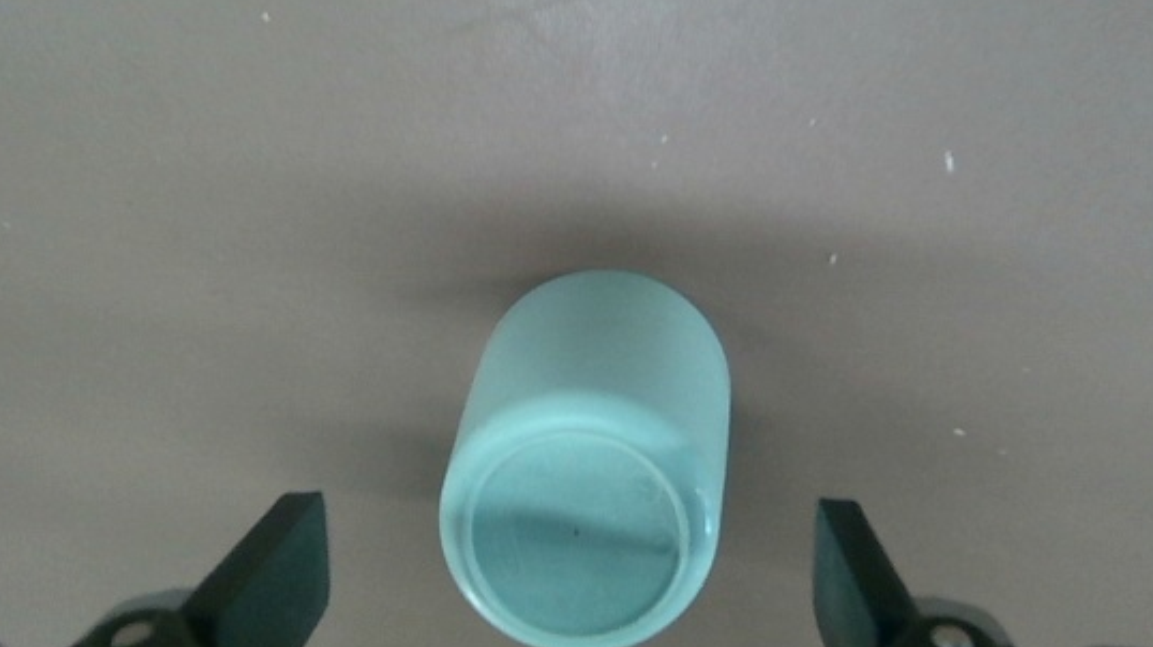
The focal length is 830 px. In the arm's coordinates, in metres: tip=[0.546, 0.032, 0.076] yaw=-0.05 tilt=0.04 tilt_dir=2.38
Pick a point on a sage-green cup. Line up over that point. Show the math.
Sage-green cup: at (586, 483)
Going straight down, the gripper lands at: (578, 519)
Gap right in the image ≈ 0.002 m
Gap up in the image ≈ 0.008 m
Image right, in the arm's axes = (cos(yaw), sin(yaw)) = (cos(-0.05), sin(-0.05)) = (0.999, -0.050)
Image up, in the arm's axes = (-sin(yaw), cos(yaw)) = (0.050, 0.999)
Move = gap right × image right + gap up × image up = 0.002 × (0.999, -0.050) + 0.008 × (0.050, 0.999) = (0.002, 0.008) m
Goal = tip + move = (0.546, 0.032) + (0.002, 0.008) = (0.548, 0.040) m
Distance to move = √(0.002² + 0.008²) = 0.008 m
Already lined up (within 0.02 m)? 0.008 < 0.02, so yes
